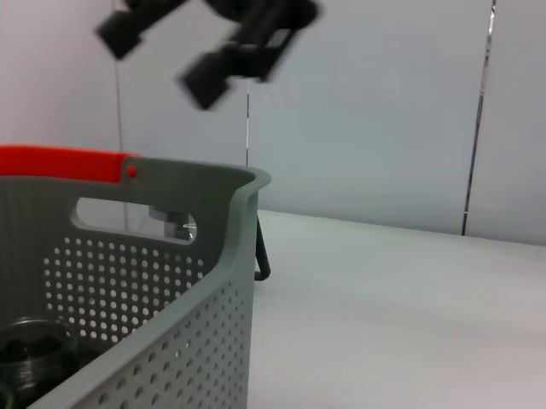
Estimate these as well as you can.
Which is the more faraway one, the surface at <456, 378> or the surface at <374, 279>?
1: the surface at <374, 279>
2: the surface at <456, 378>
1: the surface at <374, 279>

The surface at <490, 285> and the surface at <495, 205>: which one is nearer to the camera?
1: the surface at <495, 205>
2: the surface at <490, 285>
2: the surface at <490, 285>

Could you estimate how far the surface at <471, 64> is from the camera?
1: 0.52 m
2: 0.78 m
2: 0.78 m

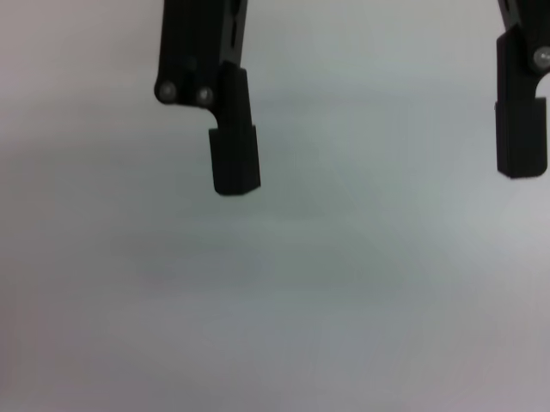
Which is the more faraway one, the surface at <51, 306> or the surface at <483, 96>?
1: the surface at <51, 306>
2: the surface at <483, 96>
2: the surface at <483, 96>

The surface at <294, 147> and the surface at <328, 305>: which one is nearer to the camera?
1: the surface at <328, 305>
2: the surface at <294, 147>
1: the surface at <328, 305>

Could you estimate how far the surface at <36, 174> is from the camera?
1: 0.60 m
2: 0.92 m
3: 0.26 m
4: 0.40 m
3: 0.26 m

